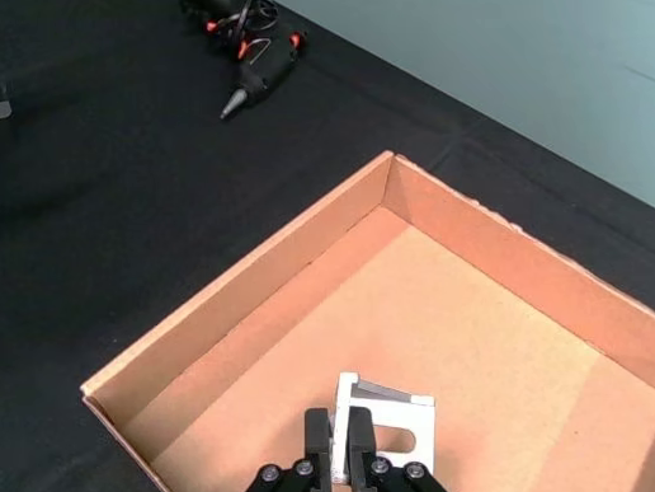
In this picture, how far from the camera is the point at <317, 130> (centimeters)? 35.5cm
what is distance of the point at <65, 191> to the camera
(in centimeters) 29.4cm
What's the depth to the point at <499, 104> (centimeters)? 67.9cm
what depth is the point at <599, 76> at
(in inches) 22.6in
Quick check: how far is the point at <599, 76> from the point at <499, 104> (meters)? 0.130m
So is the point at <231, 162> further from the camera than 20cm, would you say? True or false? True
